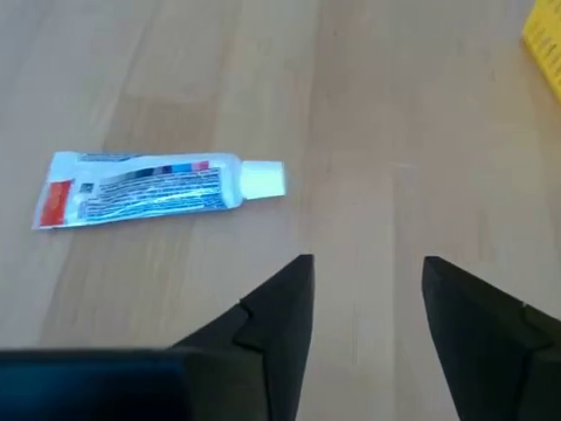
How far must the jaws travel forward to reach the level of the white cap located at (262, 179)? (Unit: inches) 2.7
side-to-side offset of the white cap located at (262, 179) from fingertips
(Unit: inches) 1.7 left
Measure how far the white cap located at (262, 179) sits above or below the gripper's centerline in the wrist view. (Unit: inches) 0.3 up
